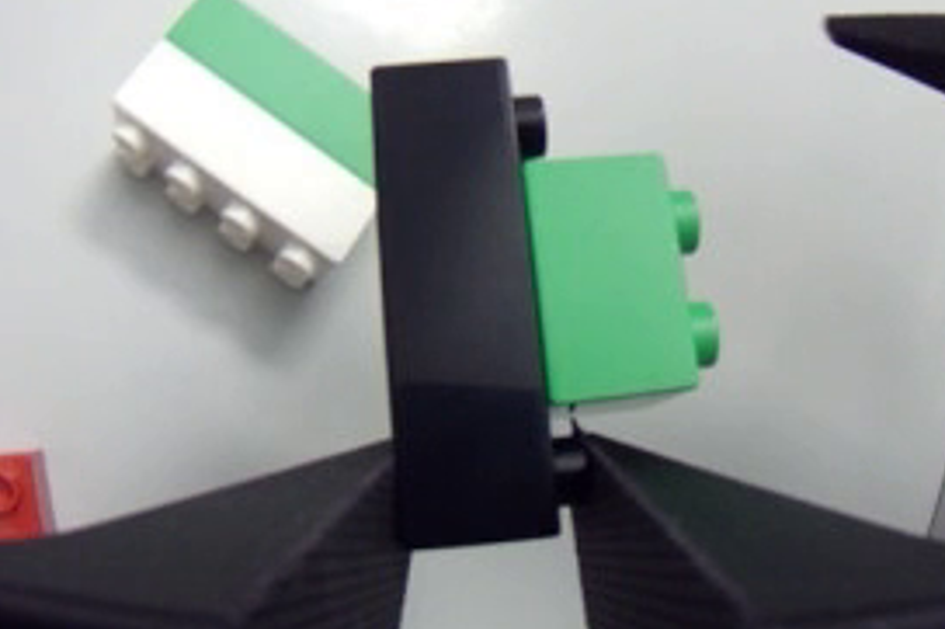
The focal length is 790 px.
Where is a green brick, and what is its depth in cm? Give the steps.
Location: (616, 286)
Edges: (607, 156), (637, 397)
Size in pixels = sqrt((637 - 607)^2 + (397 - 156)^2) = 243 px
Actual size ≈ 3.5 cm
Depth = focal length * actual size / size in pixels = 790 * 3.5 / 243 = 11.4 cm
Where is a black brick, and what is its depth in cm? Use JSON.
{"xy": [453, 269], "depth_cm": 11.0}
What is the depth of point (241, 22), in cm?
17.1
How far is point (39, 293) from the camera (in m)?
0.170
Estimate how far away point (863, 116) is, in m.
0.294
